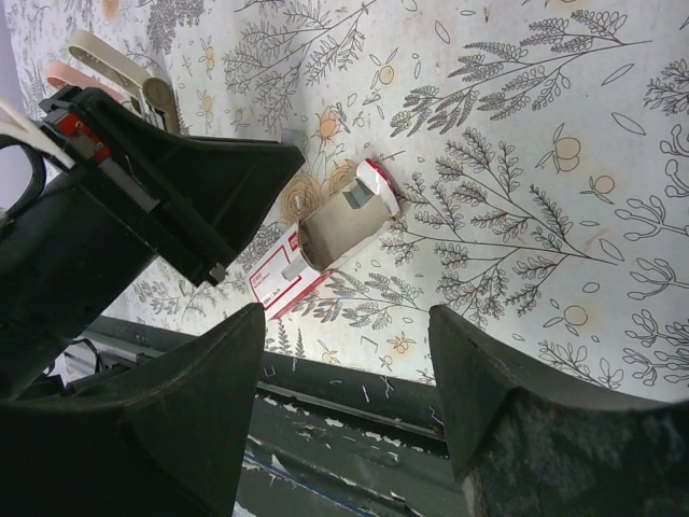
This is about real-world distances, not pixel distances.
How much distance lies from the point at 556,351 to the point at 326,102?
181 mm

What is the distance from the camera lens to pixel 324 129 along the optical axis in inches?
9.95

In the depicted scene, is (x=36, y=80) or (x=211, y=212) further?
(x=36, y=80)

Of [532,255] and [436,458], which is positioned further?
[436,458]

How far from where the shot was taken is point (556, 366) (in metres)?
0.19

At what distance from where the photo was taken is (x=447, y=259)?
0.21 metres

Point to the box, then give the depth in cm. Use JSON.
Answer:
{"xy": [322, 246], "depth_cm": 25.0}

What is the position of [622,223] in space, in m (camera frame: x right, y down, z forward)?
(0.106, -0.015, 0.161)

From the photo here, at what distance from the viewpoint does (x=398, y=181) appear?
22.4 cm

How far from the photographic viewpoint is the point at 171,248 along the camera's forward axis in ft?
0.64

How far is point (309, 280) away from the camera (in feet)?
0.86

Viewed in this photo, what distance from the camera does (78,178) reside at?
0.531 feet

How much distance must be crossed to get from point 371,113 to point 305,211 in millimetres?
79

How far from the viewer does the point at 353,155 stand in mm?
241

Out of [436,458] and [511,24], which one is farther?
[436,458]

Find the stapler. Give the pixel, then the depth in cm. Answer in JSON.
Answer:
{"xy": [117, 63], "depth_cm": 32.8}

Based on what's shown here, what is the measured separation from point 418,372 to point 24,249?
0.644ft

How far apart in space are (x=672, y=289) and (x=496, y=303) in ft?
0.22

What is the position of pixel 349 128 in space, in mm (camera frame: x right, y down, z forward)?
(1, -77, 241)
